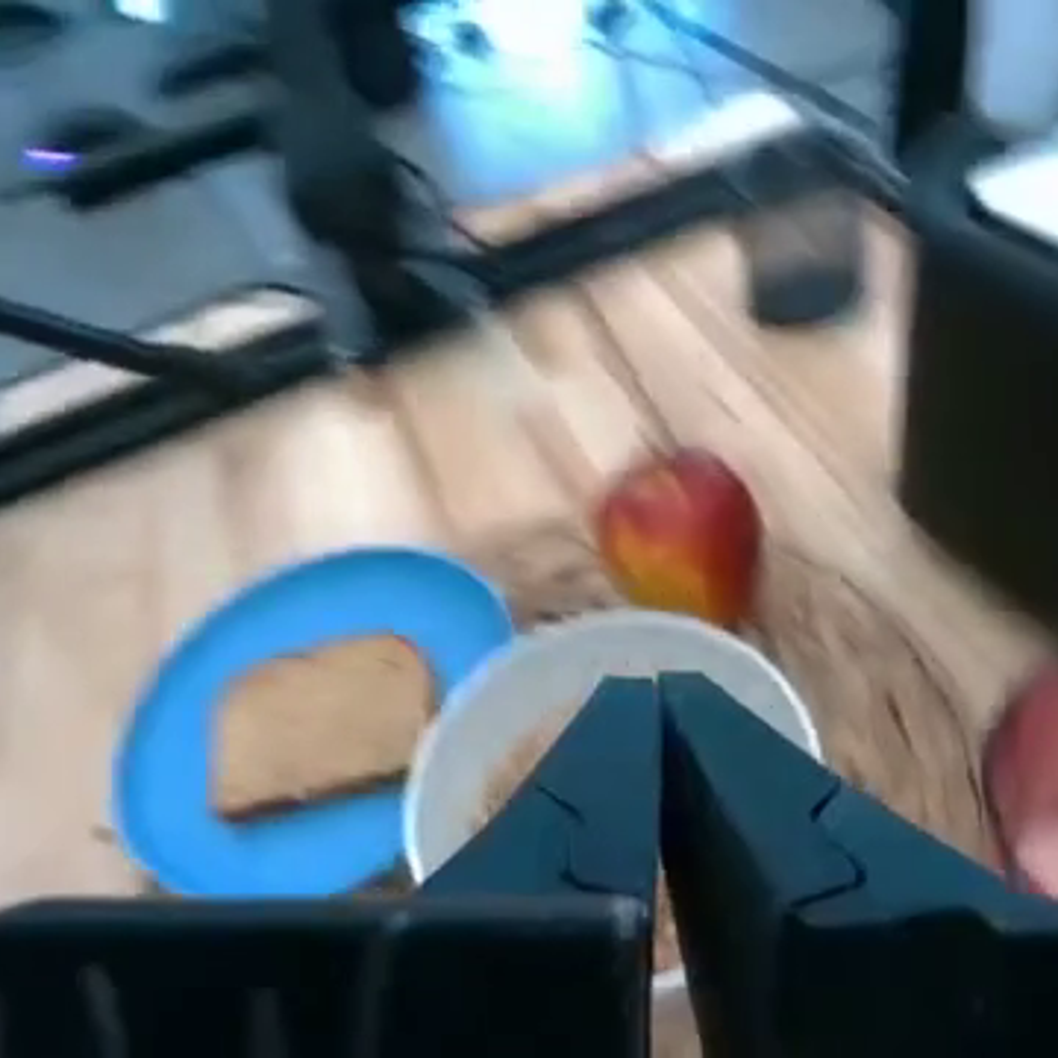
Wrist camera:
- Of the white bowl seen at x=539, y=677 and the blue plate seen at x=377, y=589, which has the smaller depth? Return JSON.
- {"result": "white bowl"}
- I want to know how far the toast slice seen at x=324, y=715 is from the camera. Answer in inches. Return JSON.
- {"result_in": 17.9}
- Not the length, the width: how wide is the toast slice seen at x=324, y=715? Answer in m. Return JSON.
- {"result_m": 0.105}
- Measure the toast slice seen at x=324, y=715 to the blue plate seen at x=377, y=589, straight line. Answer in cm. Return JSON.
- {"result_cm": 7.9}
